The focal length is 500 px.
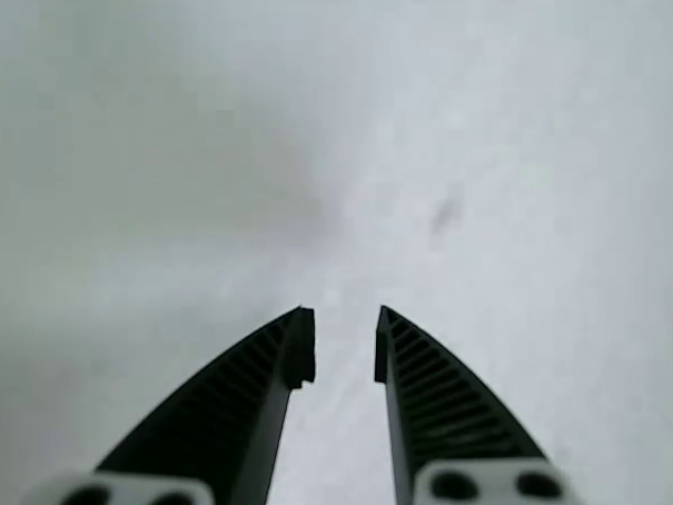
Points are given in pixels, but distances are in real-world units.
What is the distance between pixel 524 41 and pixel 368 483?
14.7cm

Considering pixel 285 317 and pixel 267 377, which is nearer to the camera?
pixel 267 377

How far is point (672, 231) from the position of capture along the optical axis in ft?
0.523

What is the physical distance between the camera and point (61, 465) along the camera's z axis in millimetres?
156

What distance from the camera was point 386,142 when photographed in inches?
6.13

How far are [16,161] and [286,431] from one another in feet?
0.379

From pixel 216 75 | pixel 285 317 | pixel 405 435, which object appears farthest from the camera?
pixel 216 75

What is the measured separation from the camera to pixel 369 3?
155 mm

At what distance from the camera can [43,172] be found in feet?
0.500

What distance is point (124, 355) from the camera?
6.10 inches

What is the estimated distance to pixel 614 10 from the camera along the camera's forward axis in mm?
158

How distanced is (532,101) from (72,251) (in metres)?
0.149

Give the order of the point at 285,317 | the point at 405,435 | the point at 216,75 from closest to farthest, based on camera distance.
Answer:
1. the point at 405,435
2. the point at 285,317
3. the point at 216,75

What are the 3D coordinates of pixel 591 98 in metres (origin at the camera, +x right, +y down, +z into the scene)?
(0.080, -0.048, 0.158)

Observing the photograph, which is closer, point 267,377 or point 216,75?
point 267,377

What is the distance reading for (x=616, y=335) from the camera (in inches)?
6.28

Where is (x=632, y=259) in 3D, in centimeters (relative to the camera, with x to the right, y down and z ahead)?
(9.4, 0.2, 15.9)

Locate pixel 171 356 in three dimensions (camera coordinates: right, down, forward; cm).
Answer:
(-5.1, 3.2, 15.5)

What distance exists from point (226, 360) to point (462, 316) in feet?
0.262

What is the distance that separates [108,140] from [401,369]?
11.1cm

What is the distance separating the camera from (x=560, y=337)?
15.9cm

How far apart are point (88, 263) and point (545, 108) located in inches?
5.86

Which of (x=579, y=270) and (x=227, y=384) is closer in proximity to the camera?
(x=227, y=384)
